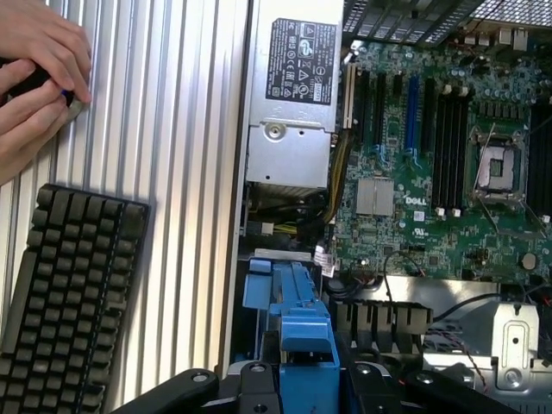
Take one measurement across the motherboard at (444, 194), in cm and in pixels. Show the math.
Real span ≈ 28.8 cm
Edges: (440, 278), (453, 45)
Span in pixels = √((453 − 440)² + (278 − 45)²) = 233 px
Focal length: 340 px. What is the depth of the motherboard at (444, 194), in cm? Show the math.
Distance from the camera = focal length × real span ÷ span in pixels = 340 × 28.8 ÷ 233 = 42.0 cm
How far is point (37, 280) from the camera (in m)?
0.368
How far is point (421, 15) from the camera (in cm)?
35.7
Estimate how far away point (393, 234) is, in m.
0.406
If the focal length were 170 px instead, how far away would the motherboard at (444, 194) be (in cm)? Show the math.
Distance from the camera = focal length × real span ÷ span in pixels = 170 × 28.8 ÷ 233 = 21.0 cm
